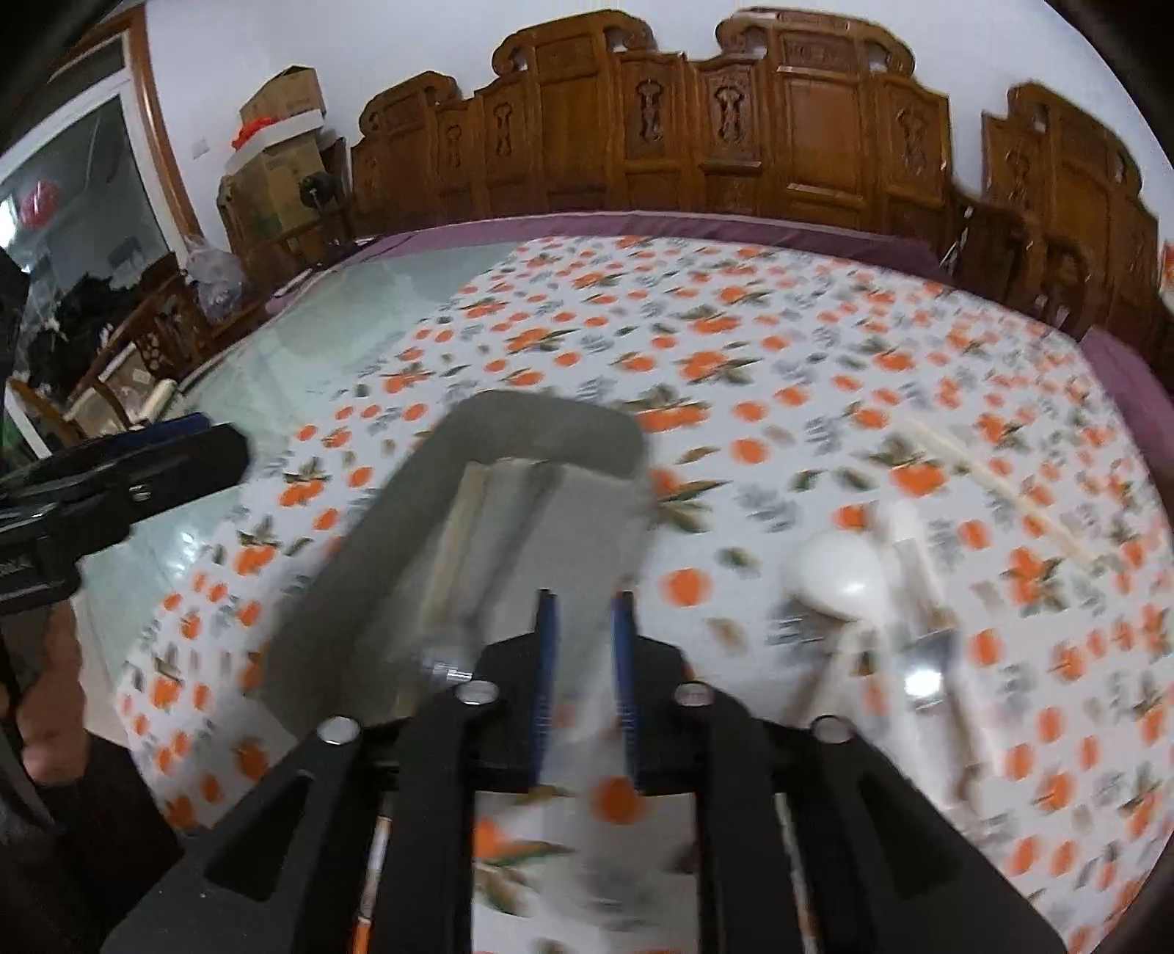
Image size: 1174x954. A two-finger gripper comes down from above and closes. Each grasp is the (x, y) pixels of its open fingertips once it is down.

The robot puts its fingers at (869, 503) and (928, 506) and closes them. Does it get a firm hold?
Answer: No

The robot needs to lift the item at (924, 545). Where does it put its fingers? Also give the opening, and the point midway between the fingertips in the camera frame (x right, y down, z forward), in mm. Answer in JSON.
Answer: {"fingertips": [[874, 523], [934, 527]], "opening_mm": 42, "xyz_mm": [179, 17, 206]}

